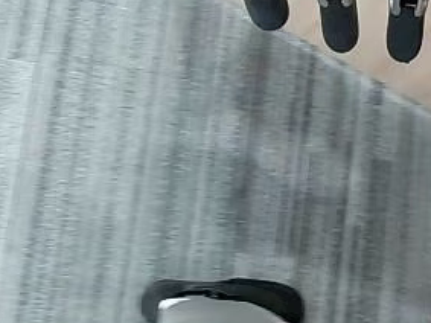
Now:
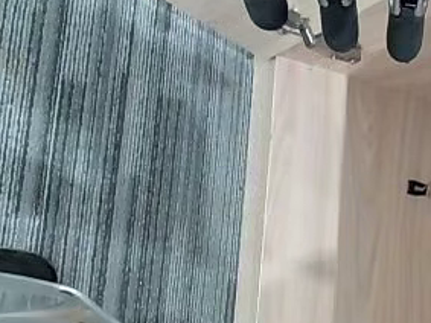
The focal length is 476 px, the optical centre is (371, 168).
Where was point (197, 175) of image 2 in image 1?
[402, 225]
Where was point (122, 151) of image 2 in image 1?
[347, 206]
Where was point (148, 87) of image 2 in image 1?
[365, 152]
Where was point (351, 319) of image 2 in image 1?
out of view
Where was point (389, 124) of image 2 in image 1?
out of view
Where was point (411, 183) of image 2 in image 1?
out of view
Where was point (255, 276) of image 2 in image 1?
out of view
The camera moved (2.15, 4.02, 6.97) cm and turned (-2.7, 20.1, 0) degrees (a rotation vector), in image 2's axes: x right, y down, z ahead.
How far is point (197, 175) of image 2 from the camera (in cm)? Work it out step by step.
Match in image 1: (402, 225)
Lens distortion: small
Without the rotation = (402, 225) rotated by (2.7, -20.1, 0) degrees = (231, 204)
Parallax in x = 231 − 197 = 34 px
Pixels from centre = 231 − 371 = -140 px
Depth = (focal length × move right − pixels from centre × move ahead) / parallax = (476 × 2.15 − (-140) × 6.97) / 34 = (1023.4 − (-975.8)) / 34 = 1999.2 / 34 = 58.8 cm
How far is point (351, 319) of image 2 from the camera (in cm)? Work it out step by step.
Match in image 1: out of view, so can't triangulate
Depth by eye ≈ 64.7 cm
